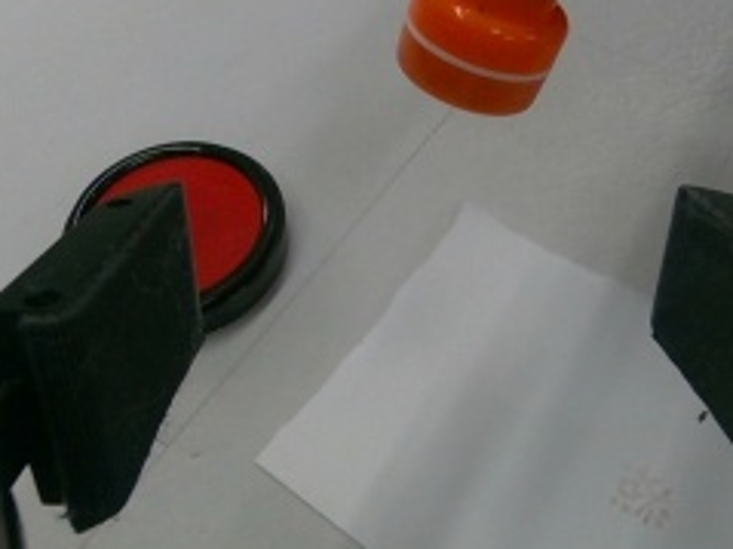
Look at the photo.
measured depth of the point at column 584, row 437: 18 cm.
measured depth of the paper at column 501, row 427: 18 cm.
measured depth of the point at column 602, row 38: 26 cm.
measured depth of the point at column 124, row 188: 22 cm.
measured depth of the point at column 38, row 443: 7 cm.
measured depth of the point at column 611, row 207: 22 cm.
